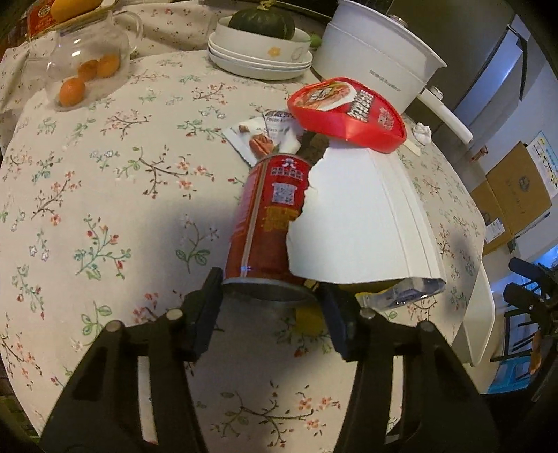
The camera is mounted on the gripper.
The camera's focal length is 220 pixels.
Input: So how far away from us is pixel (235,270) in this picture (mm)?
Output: 101 millimeters
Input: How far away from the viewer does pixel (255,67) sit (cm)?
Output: 23.6 centimeters
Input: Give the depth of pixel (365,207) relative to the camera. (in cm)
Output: 10.1 centimeters
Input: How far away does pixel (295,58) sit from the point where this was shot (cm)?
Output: 23.8 centimeters
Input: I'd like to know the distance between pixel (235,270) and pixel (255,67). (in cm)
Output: 26.6 centimeters
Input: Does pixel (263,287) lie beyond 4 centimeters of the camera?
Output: yes
